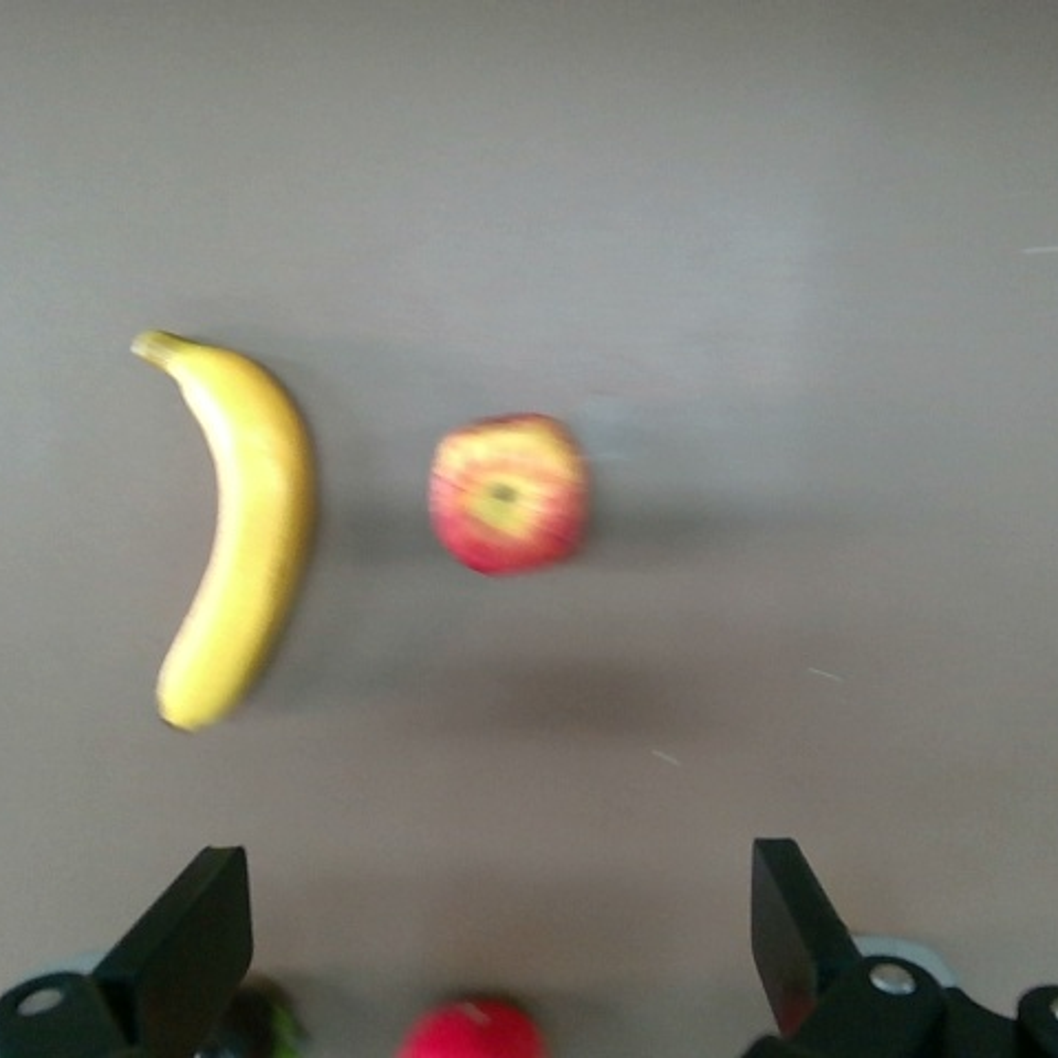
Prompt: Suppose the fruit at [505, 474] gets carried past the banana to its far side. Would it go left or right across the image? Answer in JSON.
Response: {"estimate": "left"}

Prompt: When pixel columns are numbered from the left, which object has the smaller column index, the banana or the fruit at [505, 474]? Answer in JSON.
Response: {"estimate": "the banana"}

